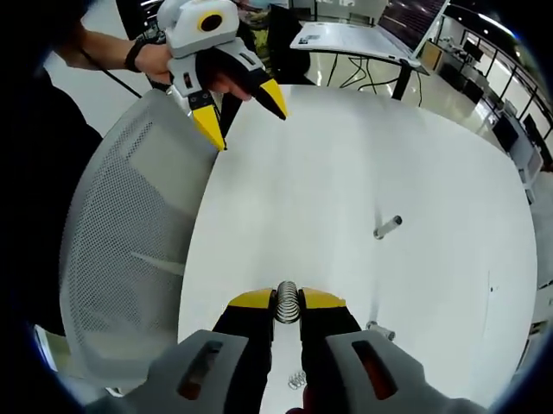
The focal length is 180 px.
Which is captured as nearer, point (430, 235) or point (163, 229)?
point (430, 235)

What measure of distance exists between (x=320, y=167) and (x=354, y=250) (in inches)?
5.36

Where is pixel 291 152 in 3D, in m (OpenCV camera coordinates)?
(0.012, -0.097, 0.294)

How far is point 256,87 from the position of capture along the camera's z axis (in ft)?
0.536

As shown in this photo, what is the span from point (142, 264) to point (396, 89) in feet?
2.585

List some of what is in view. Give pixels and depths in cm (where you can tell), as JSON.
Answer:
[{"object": "spring", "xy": [287, 302], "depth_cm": 10.3}, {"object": "grey mesh chair", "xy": [130, 242]}]

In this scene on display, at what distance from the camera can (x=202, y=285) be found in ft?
0.715

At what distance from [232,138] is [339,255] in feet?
0.900

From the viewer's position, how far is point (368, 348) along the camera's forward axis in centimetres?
4.6

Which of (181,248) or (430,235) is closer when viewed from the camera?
(430,235)

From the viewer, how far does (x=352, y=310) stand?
7.67 inches

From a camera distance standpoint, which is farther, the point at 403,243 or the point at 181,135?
the point at 181,135

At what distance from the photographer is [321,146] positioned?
0.296m

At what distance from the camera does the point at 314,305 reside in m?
0.086

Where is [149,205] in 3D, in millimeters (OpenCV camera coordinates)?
(-214, -8, 231)

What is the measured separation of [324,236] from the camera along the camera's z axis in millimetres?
235

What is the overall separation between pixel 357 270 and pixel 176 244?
0.946 ft

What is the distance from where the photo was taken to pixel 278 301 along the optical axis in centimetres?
10.4
